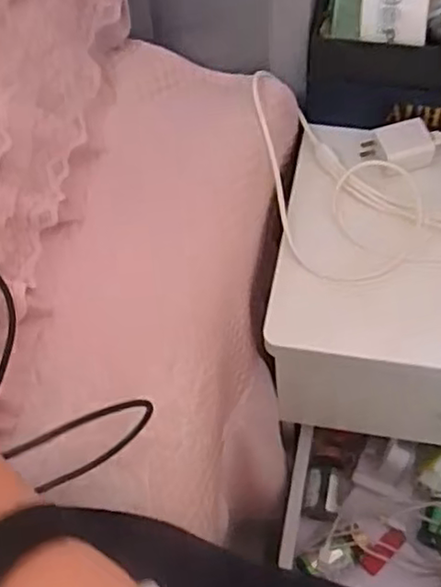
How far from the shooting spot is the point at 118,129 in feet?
1.98

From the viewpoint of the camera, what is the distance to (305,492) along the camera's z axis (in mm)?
782

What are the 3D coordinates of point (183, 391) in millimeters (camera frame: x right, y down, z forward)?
(-28, 77, 501)

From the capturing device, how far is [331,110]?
0.69 m

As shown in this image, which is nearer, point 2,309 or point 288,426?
point 2,309

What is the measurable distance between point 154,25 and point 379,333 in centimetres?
36.4

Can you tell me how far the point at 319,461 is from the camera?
818 mm

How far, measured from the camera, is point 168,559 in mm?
457

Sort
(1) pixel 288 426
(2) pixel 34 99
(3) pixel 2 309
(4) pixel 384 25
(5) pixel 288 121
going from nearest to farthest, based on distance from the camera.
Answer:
(3) pixel 2 309
(2) pixel 34 99
(4) pixel 384 25
(5) pixel 288 121
(1) pixel 288 426

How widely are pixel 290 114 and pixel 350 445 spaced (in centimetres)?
40.1

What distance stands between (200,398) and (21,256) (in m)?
0.18

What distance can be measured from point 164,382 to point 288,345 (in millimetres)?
130

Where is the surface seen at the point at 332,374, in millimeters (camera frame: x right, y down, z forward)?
(105, 77, 601)

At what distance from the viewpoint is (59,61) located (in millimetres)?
574

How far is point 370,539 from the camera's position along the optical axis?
773 mm

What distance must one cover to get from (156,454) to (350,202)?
0.32 meters

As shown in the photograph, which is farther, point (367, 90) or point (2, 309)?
point (367, 90)

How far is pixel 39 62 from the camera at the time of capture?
1.836 feet

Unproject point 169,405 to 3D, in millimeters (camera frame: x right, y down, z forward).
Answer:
(-38, 86, 492)

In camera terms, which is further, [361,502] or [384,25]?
[361,502]

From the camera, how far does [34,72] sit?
1.815ft

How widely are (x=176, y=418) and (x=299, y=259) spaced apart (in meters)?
0.21

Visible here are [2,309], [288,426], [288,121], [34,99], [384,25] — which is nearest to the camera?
[2,309]
